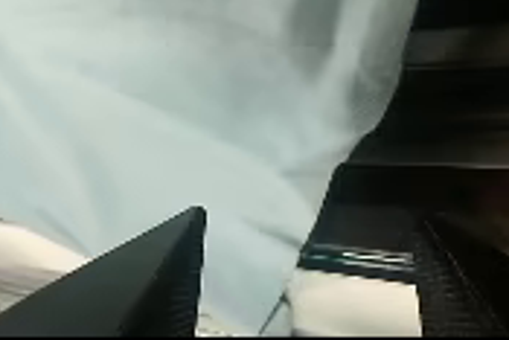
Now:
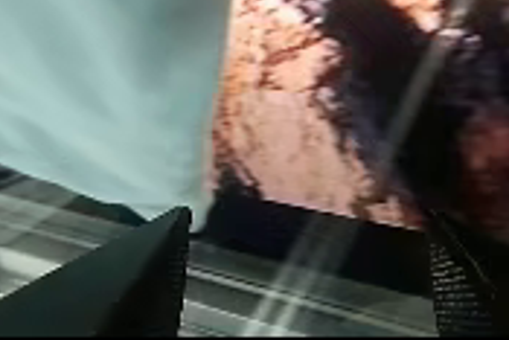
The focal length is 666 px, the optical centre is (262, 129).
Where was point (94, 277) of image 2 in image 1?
on the gripper
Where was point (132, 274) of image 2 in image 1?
on the gripper
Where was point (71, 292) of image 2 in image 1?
on the gripper
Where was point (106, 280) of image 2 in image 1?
on the gripper
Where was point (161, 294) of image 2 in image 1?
on the gripper
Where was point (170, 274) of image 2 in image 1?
on the gripper
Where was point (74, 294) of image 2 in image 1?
on the gripper
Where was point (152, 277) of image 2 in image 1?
on the gripper
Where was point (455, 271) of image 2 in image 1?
on the gripper
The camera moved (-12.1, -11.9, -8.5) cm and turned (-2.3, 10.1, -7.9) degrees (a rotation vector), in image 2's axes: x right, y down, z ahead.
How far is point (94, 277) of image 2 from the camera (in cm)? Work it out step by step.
In image 1: it moves with the camera, so can't triangulate
Depth by eye ≈ 12.4 cm
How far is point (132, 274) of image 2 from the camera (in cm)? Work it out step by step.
In image 1: it moves with the camera, so can't triangulate
Depth by eye ≈ 13.0 cm
